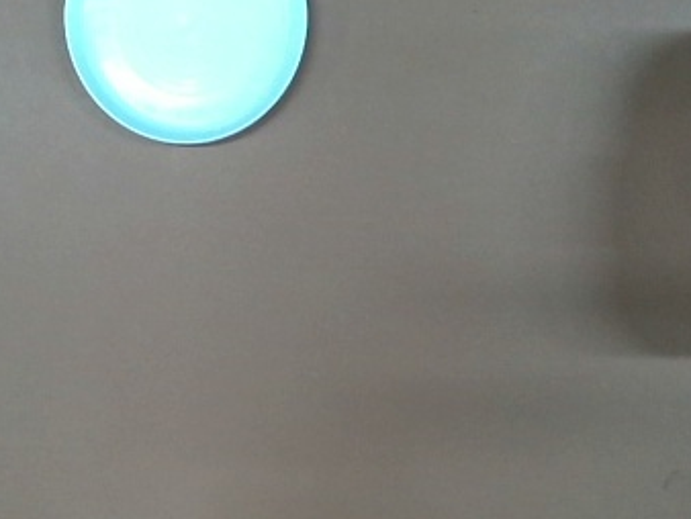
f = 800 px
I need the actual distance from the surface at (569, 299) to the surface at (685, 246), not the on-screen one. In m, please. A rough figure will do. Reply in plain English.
I get 0.10 meters.
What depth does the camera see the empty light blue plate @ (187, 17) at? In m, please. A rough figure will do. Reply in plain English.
Roughly 0.61 meters from the viewpoint.
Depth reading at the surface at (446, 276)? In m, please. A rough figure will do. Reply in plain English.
Roughly 0.66 meters from the viewpoint.
